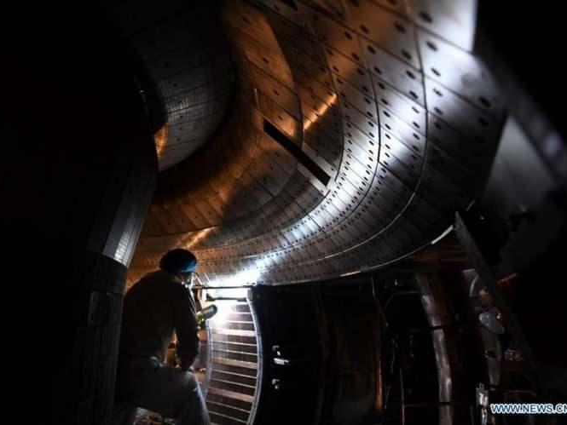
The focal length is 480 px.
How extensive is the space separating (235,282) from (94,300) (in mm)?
4268

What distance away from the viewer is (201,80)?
11.8 ft

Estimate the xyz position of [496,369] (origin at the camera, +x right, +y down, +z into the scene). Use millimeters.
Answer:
(1922, 1416, 4410)

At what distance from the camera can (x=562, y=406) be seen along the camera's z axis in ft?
6.46

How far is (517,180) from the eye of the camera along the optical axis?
1.48 metres

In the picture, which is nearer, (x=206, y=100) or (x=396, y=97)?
(x=396, y=97)

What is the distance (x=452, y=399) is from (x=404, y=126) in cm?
299

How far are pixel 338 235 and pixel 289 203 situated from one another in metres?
0.65

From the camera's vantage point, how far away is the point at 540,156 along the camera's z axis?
1233mm

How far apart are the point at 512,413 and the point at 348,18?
364cm

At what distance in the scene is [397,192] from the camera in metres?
2.94

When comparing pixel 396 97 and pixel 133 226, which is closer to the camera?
pixel 396 97

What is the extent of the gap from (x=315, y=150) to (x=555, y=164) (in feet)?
8.49

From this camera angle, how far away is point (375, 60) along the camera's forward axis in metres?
2.01

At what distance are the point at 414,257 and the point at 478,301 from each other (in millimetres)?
1360

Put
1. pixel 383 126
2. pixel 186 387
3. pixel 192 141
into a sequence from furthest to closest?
pixel 192 141, pixel 186 387, pixel 383 126

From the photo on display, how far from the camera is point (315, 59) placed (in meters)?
2.59

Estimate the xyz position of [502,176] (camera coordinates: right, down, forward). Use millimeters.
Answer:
(714, -117, 1594)

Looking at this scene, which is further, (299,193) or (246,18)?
(299,193)

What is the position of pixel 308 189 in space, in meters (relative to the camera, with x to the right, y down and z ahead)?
(0.22, -0.20, 4.27)

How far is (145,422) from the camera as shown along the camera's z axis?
6.14 metres

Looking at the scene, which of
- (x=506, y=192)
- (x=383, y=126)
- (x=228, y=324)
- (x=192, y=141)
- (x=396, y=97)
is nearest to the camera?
(x=506, y=192)

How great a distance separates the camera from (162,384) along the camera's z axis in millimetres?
3237
